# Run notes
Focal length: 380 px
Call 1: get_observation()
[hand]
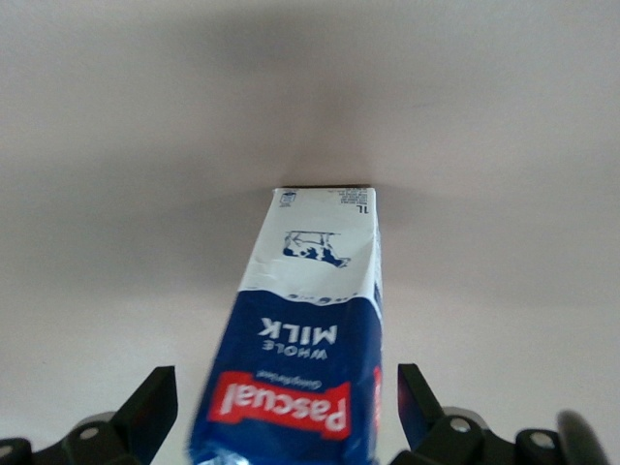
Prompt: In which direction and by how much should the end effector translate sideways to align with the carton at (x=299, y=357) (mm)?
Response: About 5 mm to the right.

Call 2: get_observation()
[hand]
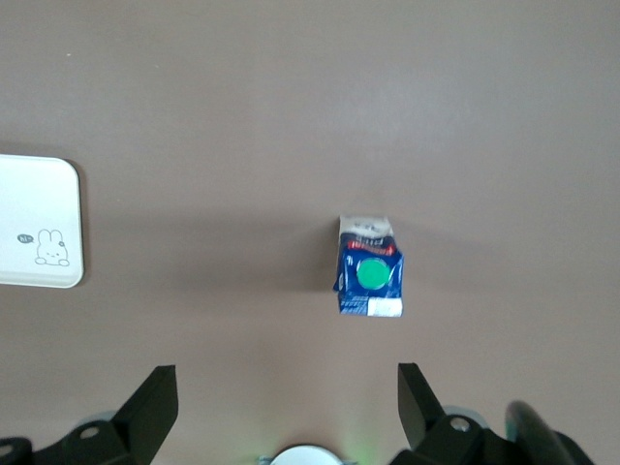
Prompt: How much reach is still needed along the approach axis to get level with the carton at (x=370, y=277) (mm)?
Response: 251 mm or so.

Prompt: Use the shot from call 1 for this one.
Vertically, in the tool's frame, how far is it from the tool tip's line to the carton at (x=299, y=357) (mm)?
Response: Just 5 mm up.

